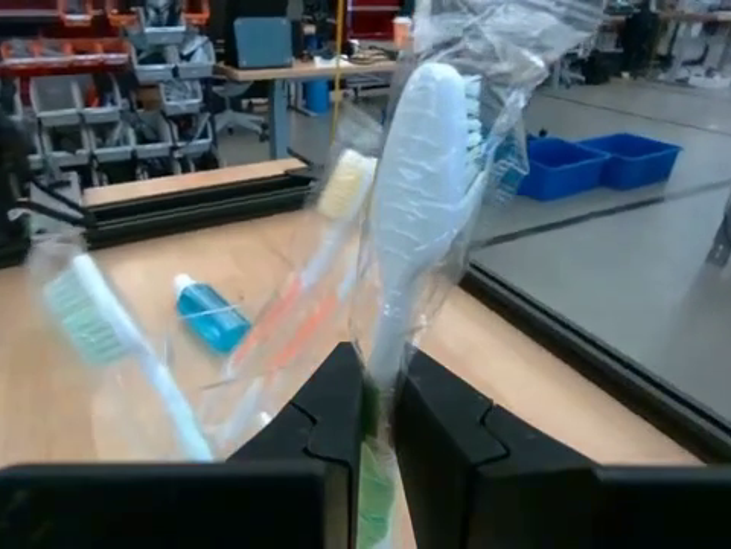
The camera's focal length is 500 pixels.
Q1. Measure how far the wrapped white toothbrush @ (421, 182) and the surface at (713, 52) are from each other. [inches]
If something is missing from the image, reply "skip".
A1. 261.5 inches.

